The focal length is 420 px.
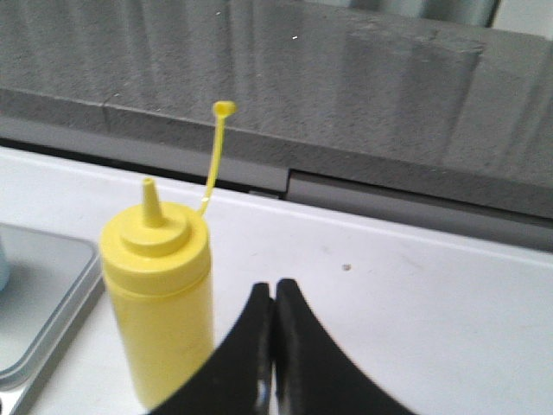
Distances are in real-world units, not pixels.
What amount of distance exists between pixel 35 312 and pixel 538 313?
0.465m

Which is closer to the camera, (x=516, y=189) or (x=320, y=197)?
(x=516, y=189)

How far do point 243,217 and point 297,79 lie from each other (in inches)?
9.00

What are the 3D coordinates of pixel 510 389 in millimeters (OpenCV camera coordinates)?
(201, 163, 365)

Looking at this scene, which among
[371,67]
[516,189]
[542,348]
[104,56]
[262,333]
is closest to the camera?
[262,333]

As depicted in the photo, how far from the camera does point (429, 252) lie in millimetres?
489

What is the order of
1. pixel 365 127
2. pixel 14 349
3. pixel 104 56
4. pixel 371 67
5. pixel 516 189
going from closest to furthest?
pixel 14 349 → pixel 516 189 → pixel 365 127 → pixel 104 56 → pixel 371 67

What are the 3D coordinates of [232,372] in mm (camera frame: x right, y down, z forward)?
(-7, 29, 72)

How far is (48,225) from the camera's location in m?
0.468

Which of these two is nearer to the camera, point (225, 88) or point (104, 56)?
point (225, 88)

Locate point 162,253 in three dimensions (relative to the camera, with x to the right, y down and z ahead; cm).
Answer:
(-5.9, 3.0, 22.7)

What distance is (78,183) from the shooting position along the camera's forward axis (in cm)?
52.8

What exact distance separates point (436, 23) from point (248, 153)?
0.653 metres

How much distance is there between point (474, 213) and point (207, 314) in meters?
0.365

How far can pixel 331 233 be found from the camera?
1.633 ft

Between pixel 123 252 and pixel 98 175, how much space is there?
0.354 metres

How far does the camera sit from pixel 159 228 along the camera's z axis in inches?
9.13

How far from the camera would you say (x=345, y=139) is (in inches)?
18.99

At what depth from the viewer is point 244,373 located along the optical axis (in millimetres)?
72

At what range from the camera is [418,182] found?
18.65 inches

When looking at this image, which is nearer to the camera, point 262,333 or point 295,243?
point 262,333

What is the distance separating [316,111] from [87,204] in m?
0.297

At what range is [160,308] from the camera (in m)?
0.235
